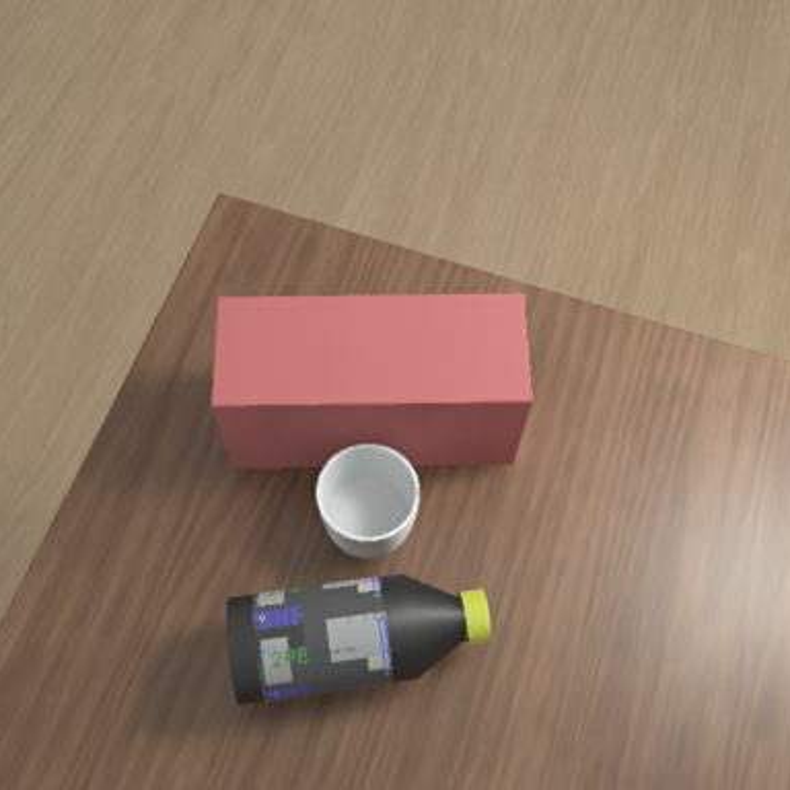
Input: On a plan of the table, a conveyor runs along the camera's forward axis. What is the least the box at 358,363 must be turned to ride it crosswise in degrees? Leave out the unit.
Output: 1
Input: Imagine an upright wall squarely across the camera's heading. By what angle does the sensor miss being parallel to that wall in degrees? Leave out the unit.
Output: 65
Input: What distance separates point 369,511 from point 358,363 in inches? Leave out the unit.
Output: 4
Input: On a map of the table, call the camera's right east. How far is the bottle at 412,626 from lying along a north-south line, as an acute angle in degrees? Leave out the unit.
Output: 80
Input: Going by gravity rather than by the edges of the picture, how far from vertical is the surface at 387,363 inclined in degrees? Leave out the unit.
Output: 90
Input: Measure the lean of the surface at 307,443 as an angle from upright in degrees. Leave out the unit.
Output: 0
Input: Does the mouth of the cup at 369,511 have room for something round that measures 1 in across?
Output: Yes.
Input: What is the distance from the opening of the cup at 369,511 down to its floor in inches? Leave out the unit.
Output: 2
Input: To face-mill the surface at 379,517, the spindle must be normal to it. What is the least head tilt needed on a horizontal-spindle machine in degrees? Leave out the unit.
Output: 90
